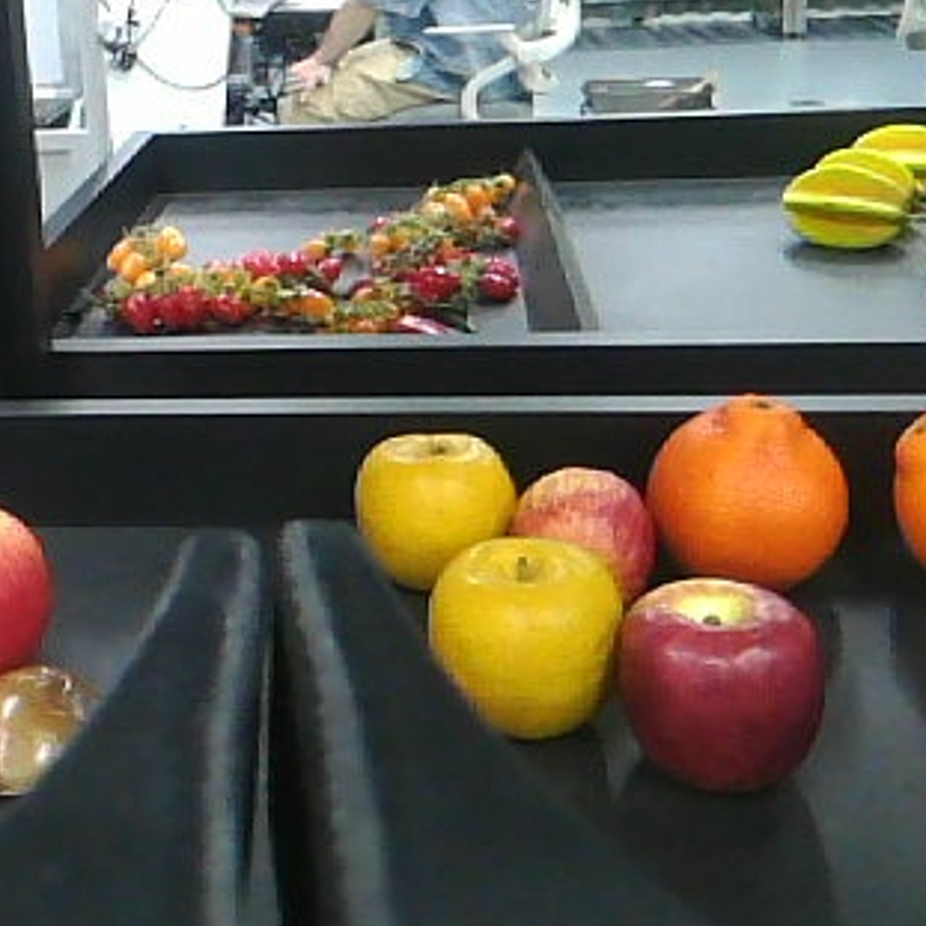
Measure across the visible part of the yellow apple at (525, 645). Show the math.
Real size ≈ 8.3 cm
Opposite edges: (525, 537), (525, 736)
Size in pixels = 736 - 537 = 199 px
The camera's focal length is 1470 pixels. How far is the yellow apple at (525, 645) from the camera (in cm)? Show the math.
Distance = focal length × real size / size in pixels = 1470 × 8.3 / 199 = 61.3 cm
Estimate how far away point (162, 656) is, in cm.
9.3
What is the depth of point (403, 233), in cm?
131.1
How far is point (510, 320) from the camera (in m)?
1.172
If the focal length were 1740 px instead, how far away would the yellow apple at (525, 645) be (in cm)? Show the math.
Distance = focal length × real size / size in pixels = 1740 × 8.3 / 199 = 72.6 cm
